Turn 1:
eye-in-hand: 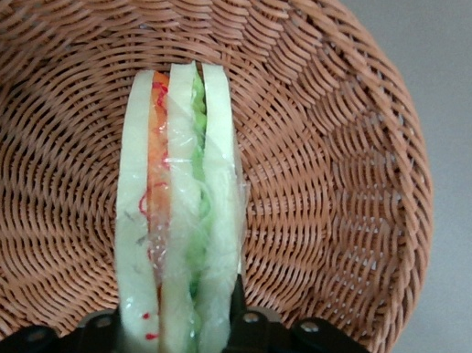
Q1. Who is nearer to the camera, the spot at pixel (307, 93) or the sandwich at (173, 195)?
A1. the sandwich at (173, 195)

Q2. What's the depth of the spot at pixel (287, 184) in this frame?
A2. 21.5 cm

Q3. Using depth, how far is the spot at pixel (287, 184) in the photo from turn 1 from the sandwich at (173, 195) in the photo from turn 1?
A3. 9.7 cm

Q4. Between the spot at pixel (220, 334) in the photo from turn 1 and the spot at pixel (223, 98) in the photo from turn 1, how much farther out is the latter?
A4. 4.1 cm

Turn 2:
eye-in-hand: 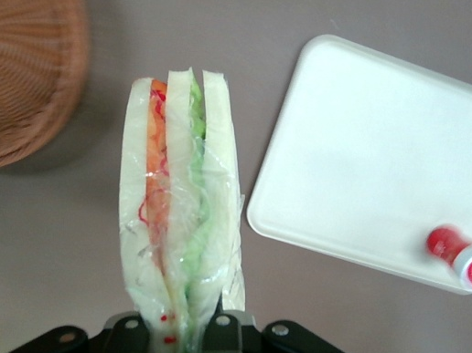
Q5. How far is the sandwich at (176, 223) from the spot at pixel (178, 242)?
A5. 0.6 cm

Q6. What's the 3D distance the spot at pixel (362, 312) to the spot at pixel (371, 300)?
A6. 2.3 cm

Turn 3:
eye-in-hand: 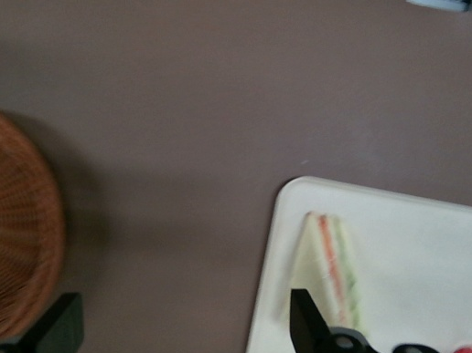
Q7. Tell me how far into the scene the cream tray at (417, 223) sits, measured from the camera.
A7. 43.9 cm

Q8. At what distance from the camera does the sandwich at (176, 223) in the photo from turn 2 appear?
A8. 11.9 cm

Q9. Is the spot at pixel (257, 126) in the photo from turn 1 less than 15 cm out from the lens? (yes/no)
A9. no

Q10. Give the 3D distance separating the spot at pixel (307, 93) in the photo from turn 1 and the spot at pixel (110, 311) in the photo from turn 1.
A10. 14.9 cm

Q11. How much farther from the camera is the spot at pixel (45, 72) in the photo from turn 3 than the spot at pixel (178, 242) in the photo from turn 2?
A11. 29.9 cm

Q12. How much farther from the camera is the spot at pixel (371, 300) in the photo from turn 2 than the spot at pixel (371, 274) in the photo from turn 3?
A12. 8.1 cm

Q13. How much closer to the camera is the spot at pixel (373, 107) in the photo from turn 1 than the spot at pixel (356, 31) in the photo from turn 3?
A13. 25.2 cm

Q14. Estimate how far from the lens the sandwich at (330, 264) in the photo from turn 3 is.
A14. 43.6 cm

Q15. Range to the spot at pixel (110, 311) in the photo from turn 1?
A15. 12.4 cm

